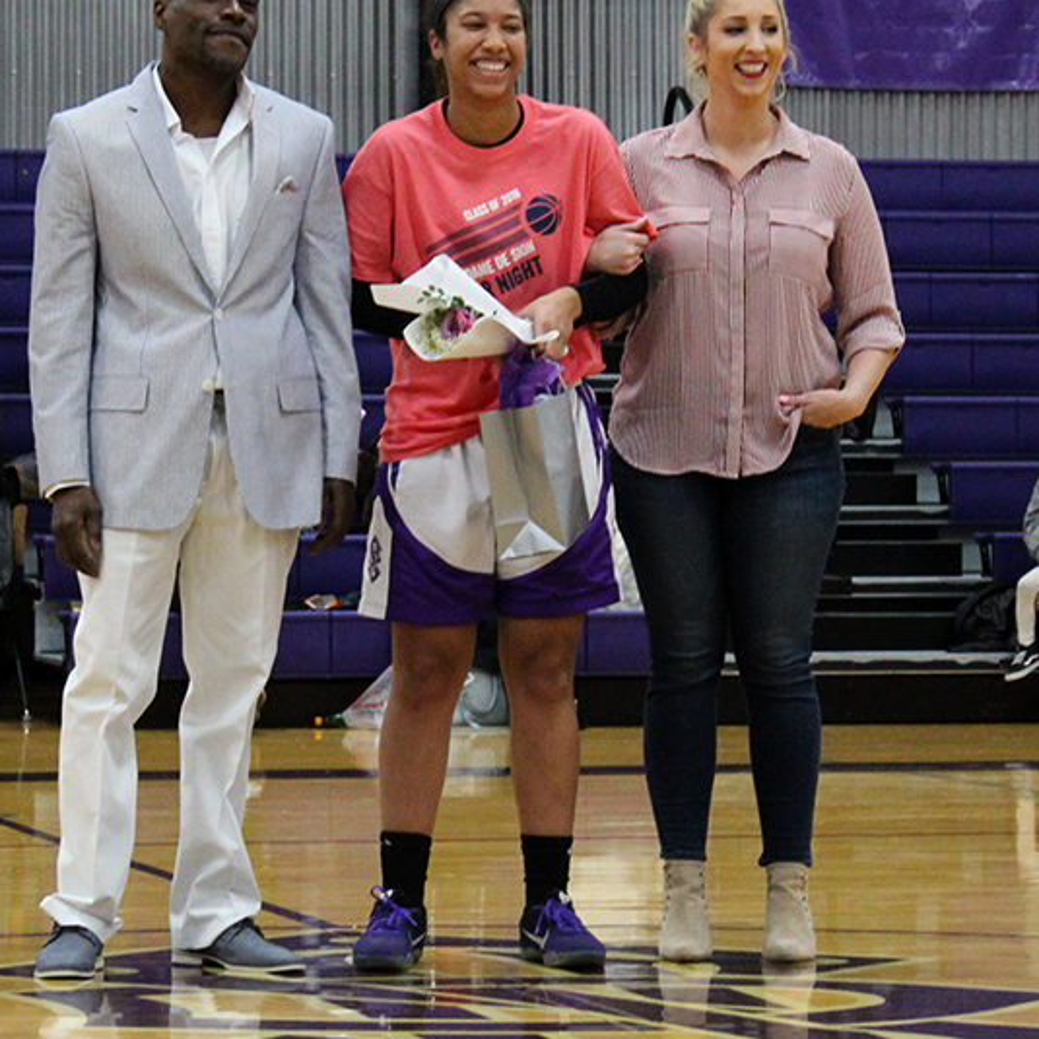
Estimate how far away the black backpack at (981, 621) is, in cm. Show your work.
Edge pixels: (990, 581), (990, 652)
True span ≈ 23.2 cm
Span in the image = 652 − 581 = 71 px
Focal length ≈ 5040 px
Distance from the camera = focal length × true span ÷ span in the image = 5040 × 23.2 ÷ 71 = 1646.9 cm
